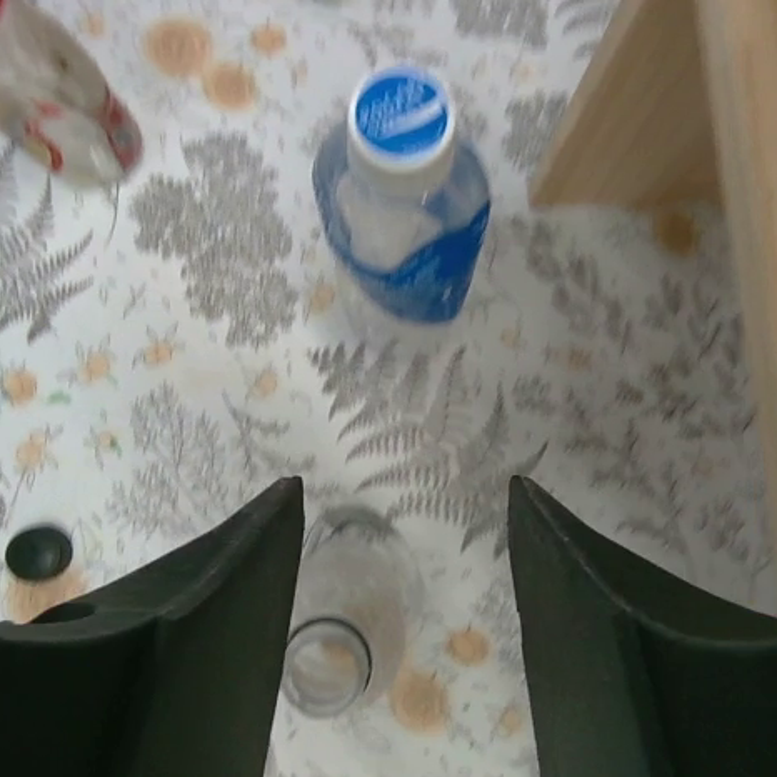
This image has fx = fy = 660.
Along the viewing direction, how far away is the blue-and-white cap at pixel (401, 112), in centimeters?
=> approx. 17.0 cm
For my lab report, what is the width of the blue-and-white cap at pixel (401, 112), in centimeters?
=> approx. 2.7 cm
